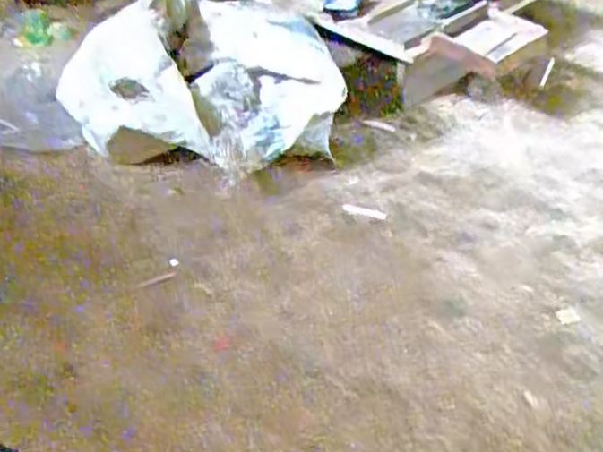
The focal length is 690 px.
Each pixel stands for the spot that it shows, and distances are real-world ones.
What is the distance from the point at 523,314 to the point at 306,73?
0.51m

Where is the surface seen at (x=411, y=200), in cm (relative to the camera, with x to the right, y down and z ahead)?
(19.1, -4.3, 120.4)

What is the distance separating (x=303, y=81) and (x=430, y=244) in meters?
0.34

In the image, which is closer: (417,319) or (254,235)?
(417,319)

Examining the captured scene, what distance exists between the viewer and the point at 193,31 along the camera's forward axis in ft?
3.69

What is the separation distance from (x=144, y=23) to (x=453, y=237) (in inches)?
24.03

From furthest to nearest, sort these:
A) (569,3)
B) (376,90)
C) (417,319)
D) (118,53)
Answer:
(569,3) → (376,90) → (118,53) → (417,319)

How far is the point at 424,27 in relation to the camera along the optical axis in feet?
4.29

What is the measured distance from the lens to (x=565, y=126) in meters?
1.38

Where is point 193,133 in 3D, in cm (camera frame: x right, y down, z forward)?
(-17.3, -14.6, 110.3)

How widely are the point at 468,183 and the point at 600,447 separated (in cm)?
55.5

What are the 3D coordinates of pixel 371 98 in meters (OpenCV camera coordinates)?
(0.142, -0.261, 1.435)

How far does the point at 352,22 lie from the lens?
1302 mm

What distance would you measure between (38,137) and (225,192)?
0.35 m

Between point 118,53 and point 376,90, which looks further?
point 376,90

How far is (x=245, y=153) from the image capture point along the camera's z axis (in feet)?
3.67

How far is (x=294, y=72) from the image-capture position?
115.6 centimetres

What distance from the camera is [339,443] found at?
829 millimetres

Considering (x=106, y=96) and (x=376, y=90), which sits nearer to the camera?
(x=106, y=96)

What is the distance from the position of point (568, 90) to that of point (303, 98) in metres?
0.66

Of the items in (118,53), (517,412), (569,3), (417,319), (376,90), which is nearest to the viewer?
(517,412)

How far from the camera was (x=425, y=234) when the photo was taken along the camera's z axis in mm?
1160

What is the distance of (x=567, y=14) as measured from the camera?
1.66 meters
